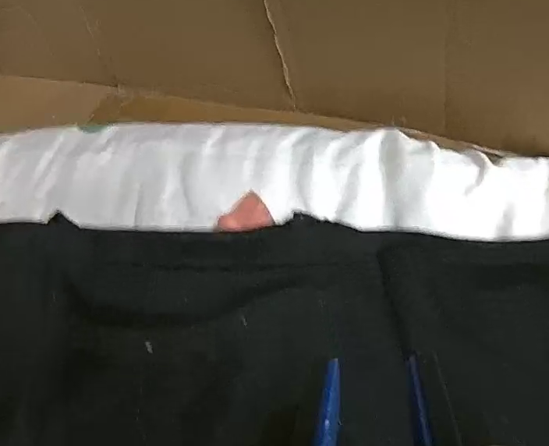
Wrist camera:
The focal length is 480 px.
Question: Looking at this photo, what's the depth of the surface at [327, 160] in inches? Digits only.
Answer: 11.0

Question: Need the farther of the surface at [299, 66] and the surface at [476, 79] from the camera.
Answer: surface at [299, 66]

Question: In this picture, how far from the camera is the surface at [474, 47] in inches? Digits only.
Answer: 8.2

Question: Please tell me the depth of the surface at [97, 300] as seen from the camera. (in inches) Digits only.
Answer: 9.1

